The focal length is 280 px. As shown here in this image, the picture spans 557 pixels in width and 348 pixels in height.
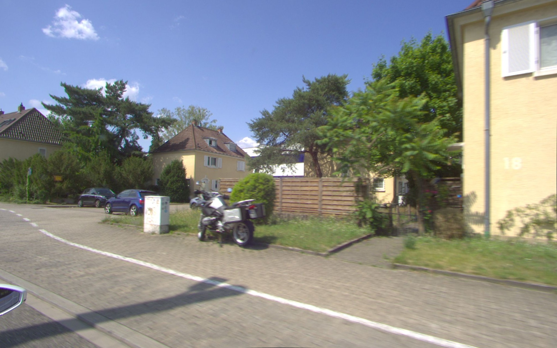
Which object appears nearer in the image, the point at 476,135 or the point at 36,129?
the point at 476,135

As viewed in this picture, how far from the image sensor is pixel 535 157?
24.2 feet

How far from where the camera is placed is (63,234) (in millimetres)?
8393

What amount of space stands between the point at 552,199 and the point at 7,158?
137 ft

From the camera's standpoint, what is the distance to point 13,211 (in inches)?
599

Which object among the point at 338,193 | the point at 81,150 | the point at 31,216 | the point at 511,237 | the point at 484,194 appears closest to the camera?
the point at 511,237

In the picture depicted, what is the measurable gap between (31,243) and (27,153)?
107 feet

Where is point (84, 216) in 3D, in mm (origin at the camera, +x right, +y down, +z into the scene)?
(-9309, 1697, 13645)

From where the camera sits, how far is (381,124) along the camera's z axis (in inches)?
321

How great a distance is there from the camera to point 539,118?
7377 millimetres

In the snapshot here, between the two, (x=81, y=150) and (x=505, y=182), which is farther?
(x=81, y=150)

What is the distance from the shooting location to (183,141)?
38.1 meters

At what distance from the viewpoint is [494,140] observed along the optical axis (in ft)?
25.9

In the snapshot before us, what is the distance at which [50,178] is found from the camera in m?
24.0

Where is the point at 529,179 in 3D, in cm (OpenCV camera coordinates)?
(653, 0, 741)

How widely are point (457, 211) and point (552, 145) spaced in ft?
8.94

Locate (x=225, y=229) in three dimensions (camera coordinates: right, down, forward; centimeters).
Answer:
(-128, 116, 683)

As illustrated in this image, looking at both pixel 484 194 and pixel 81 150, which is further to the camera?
pixel 81 150

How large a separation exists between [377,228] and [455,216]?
240cm

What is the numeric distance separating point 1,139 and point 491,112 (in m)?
40.6

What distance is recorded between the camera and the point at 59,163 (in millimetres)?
24278

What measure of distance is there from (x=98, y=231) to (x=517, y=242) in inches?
461

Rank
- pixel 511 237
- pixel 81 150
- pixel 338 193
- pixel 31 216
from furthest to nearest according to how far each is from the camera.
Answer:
pixel 81 150
pixel 31 216
pixel 338 193
pixel 511 237
